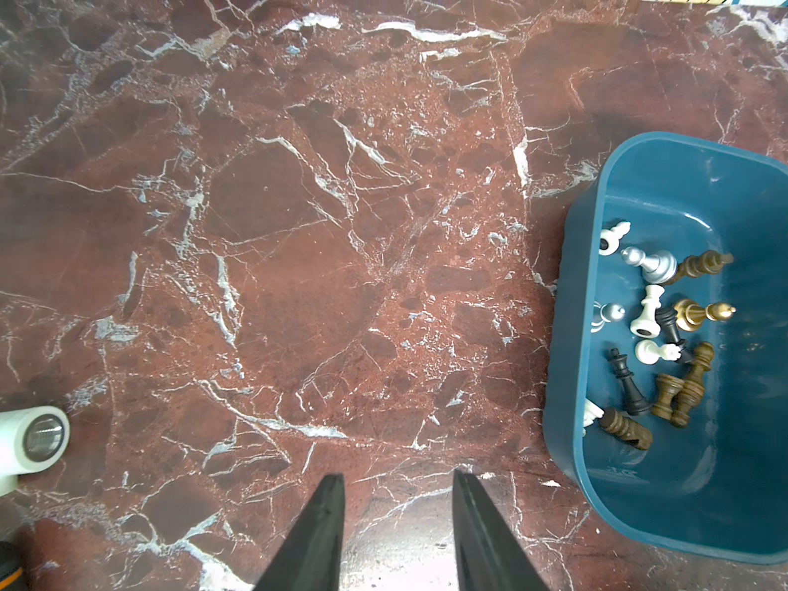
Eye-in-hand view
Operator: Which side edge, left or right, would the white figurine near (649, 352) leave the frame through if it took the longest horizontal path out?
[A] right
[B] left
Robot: B
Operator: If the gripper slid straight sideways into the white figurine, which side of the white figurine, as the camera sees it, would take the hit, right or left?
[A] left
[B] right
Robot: A
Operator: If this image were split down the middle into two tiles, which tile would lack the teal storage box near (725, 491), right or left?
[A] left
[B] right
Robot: A
